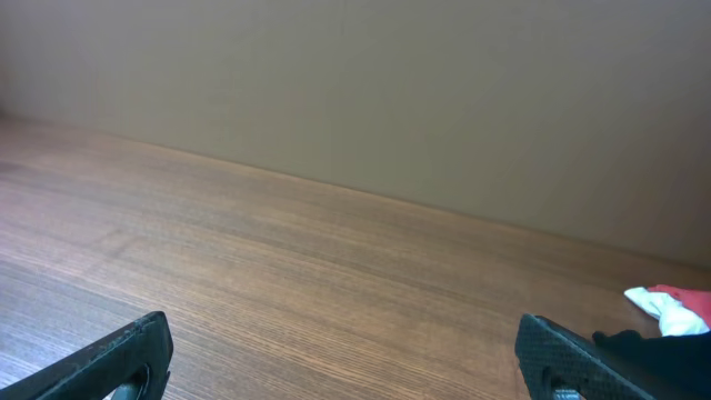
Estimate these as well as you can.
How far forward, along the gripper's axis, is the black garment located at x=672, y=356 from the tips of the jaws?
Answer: 18.1 centimeters along the approach axis.
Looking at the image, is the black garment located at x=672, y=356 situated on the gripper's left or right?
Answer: The black garment located at x=672, y=356? right.
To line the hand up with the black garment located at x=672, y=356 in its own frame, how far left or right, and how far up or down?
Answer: It's 30.7 centimeters right and 20.9 centimeters down.
